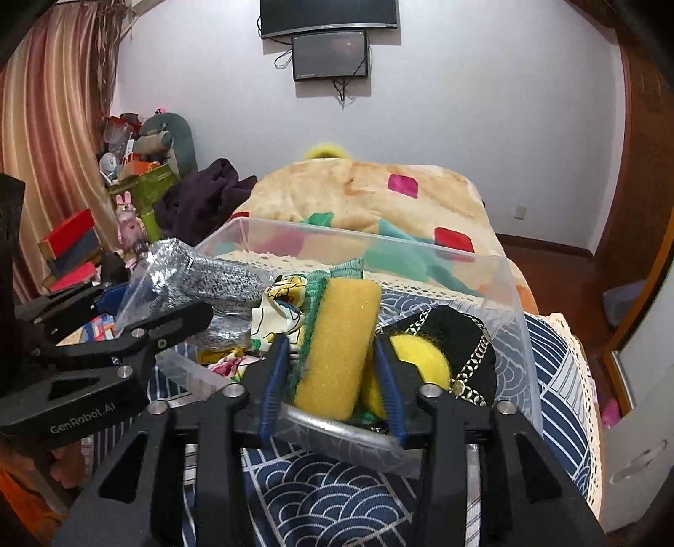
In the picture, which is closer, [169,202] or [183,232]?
[183,232]

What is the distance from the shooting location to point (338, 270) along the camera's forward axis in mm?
168

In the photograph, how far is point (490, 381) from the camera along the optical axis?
124mm

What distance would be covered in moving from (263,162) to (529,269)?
1791 millimetres

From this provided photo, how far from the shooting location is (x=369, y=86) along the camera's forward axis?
1101 mm

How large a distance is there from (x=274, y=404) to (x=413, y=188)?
0.69 metres

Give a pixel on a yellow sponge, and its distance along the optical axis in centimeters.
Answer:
[337, 345], 10.6 centimeters

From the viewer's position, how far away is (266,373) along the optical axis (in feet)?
0.29

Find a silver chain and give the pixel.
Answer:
[482,349]

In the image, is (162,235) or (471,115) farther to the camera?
(471,115)

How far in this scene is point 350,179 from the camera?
67.7cm

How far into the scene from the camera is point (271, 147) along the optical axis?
1405 mm

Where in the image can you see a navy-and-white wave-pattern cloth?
[337, 505]

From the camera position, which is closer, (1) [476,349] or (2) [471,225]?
(1) [476,349]

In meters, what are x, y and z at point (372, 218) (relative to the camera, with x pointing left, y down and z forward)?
(-0.087, -0.124, 0.511)

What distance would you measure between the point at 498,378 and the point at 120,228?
1223 millimetres

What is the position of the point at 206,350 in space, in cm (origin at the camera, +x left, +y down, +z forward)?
(7.5, 4.4, 14.2)

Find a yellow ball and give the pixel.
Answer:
[417,358]

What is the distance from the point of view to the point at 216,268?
165mm

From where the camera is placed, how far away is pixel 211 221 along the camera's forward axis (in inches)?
26.51

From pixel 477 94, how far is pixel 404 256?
4.801 ft
